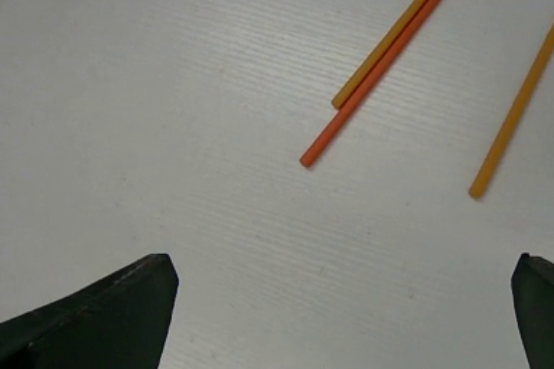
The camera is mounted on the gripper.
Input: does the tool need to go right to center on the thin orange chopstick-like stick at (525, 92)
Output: yes
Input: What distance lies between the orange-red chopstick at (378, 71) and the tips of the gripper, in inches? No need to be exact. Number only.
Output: 8
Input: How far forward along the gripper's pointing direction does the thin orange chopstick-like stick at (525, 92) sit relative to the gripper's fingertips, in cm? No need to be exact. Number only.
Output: 16
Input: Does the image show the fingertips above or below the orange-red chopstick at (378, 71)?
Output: below
